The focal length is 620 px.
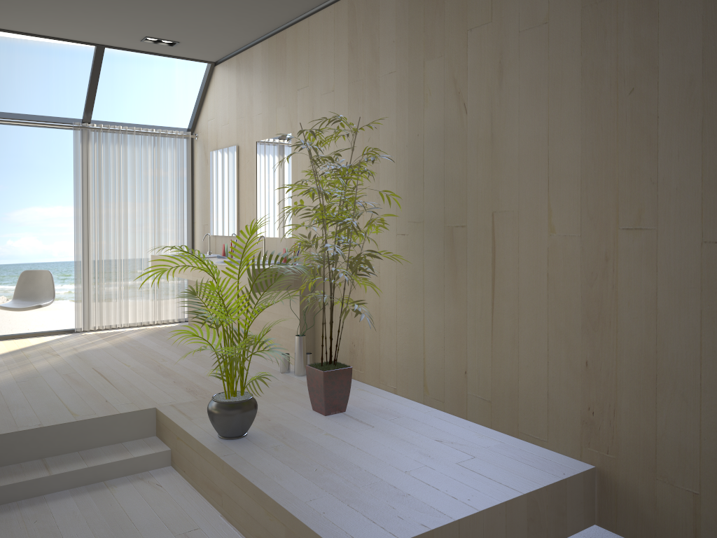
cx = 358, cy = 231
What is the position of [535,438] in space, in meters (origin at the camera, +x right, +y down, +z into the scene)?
(0.88, 1.03, 3.10)

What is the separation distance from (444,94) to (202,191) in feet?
12.5

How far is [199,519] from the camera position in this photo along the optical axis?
9.43ft

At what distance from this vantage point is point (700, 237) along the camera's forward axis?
7.99 feet

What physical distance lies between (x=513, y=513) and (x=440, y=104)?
7.22 ft

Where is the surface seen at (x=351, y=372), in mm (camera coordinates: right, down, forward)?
(-43, 821, 3623)

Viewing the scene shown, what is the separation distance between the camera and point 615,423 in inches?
108

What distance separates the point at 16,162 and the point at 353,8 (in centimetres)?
1335

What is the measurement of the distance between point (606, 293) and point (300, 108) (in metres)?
2.99

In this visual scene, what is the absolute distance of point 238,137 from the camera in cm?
594

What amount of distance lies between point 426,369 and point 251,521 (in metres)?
1.46

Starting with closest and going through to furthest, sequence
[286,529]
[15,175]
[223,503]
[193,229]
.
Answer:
[286,529] < [223,503] < [193,229] < [15,175]

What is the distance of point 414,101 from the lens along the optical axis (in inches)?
151

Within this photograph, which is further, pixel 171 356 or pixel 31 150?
pixel 31 150

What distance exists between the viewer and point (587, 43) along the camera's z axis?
2838 millimetres

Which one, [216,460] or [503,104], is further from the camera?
[503,104]

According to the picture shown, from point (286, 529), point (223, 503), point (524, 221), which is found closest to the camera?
point (286, 529)

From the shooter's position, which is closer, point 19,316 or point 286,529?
point 286,529

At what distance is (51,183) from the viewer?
600 inches

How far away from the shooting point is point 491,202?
10.9 ft

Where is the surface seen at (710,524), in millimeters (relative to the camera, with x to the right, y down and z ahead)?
(1371, 1139, 2415)

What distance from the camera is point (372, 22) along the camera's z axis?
4169 millimetres

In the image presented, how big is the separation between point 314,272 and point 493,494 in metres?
1.53
